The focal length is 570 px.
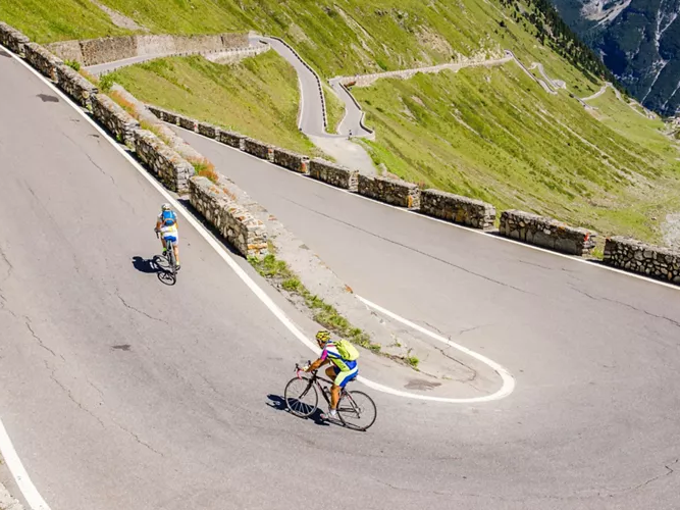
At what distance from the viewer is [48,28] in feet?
158

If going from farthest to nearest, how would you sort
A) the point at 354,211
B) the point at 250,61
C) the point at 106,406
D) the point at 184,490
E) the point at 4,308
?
the point at 250,61 > the point at 354,211 > the point at 4,308 > the point at 106,406 > the point at 184,490

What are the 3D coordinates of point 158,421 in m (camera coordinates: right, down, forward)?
(-2.84, 2.61, 9.12)

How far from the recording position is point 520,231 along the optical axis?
20545 millimetres

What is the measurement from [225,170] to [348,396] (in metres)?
19.7

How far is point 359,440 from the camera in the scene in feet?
29.8

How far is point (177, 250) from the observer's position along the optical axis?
1436 cm

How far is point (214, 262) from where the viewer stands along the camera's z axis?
49.3ft

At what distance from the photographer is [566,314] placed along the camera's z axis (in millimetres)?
14691

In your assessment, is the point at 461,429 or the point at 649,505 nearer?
the point at 649,505

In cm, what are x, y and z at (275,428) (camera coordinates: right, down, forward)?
(-102, 277, 919)

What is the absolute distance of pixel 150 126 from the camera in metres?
24.1

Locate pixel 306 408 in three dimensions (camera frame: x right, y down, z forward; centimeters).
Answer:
(-56, 258, 969)

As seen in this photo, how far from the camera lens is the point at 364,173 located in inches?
1076

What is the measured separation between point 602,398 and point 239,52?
67.2 metres

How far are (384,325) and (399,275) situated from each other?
4.50 m

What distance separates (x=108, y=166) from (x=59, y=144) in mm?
2534

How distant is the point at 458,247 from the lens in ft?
65.1

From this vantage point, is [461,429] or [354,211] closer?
[461,429]

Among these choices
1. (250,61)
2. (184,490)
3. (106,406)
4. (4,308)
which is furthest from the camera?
(250,61)

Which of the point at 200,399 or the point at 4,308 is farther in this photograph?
the point at 4,308

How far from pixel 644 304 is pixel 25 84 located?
92.5 feet

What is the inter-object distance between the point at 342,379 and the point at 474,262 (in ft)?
33.3
